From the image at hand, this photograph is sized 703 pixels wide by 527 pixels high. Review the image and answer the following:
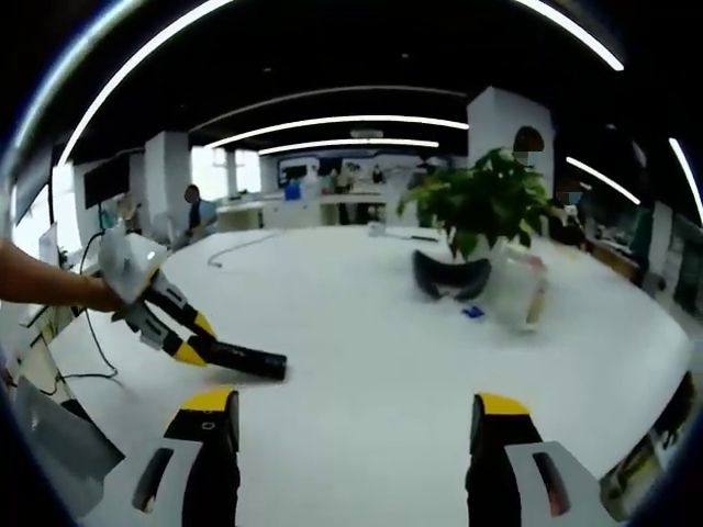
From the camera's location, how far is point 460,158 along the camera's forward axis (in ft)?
12.46

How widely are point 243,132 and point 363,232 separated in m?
4.44

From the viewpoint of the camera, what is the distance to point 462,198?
423 millimetres

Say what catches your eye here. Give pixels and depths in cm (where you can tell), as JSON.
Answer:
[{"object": "clear cup", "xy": [516, 294]}, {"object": "potted green plant", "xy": [472, 204], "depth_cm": 41.3}]

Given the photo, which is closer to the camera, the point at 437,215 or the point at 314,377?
the point at 314,377

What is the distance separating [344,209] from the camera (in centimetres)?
348.0

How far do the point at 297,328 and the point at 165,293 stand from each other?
0.22 metres

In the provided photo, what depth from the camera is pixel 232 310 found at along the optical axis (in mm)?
437

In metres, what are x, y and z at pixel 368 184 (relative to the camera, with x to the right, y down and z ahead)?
(0.266, -1.655, 3.706)

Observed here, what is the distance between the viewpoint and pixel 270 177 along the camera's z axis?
450.0 centimetres

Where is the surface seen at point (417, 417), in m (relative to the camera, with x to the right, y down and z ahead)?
(0.072, 0.151, 0.220)

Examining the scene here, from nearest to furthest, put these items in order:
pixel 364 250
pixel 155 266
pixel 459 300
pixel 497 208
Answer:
pixel 155 266
pixel 497 208
pixel 459 300
pixel 364 250

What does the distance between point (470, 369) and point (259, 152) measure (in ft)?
18.33

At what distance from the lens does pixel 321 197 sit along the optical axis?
286.5 centimetres

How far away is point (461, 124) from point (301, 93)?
9.775 feet

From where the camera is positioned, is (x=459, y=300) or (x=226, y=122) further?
(x=226, y=122)

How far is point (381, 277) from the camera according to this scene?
22.09 inches

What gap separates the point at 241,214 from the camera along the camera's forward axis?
3.26 m
